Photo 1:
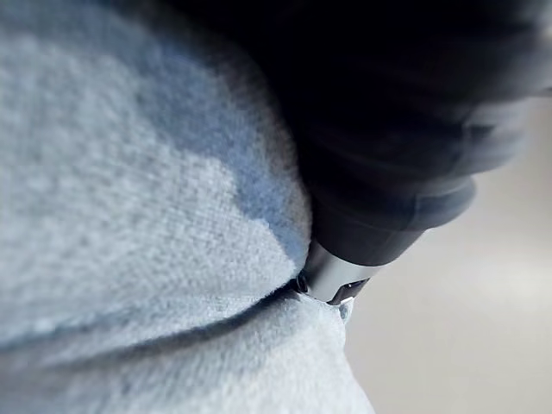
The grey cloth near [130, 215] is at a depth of 0.050 meters.
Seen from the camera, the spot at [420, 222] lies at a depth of 0.073 meters.
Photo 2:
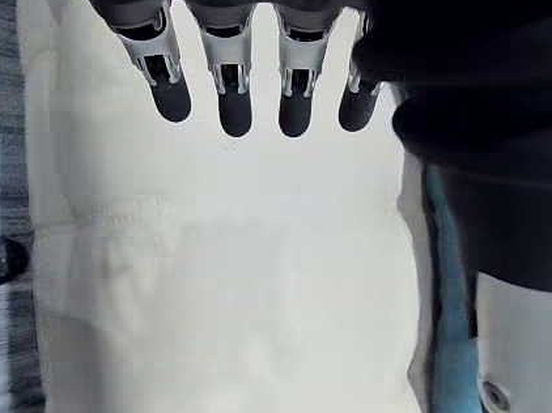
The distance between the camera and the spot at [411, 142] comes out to 0.067 meters.
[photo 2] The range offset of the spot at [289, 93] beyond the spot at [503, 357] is 0.100 meters.
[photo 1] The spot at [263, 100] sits 0.064 meters from the camera.
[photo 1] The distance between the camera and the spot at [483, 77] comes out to 0.048 meters.
